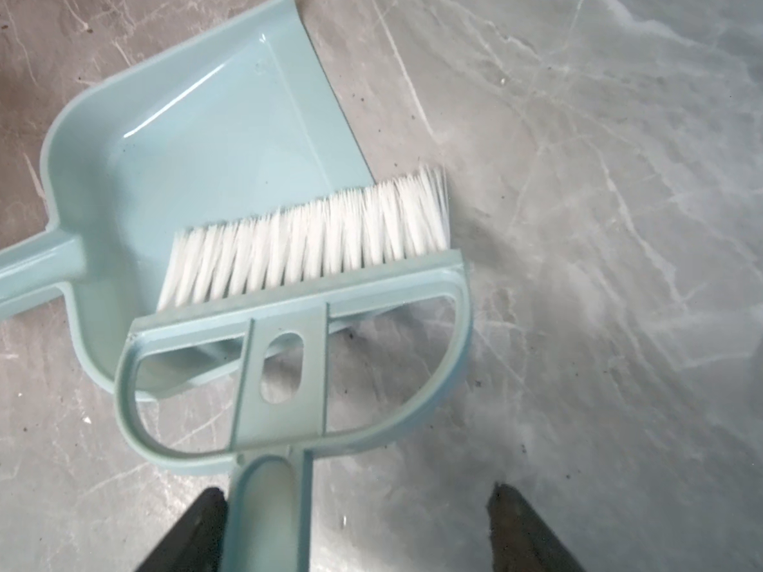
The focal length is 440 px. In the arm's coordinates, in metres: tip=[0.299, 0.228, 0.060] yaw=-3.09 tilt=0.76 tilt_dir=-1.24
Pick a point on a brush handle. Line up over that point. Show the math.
Brush handle: at (266, 551)
Where the gripper would land: (352, 509)
Error right in the picture ≈ -0.010 m
Error up in the picture ≈ -0.002 m
Picture right, in the arm's axes = (cos(yaw), sin(yaw)) = (cos(-3.09), sin(-3.09)) = (-0.999, -0.052)
Picture up, in the arm's axes = (-sin(yaw), cos(yaw)) = (0.052, -0.999)
Move = error right × picture right + error up × picture up = -0.010 × (-0.999, -0.052) + (-0.002) × (0.052, -0.999) = (0.010, 0.003) m
New position = tip + move = (0.299, 0.228) + (0.010, 0.003) = (0.309, 0.231) m
Length of the move = √(0.010² + 0.003²) = 0.010 m
Lined up before the move (within 0.02 m)? 0.010 < 0.02, so yes
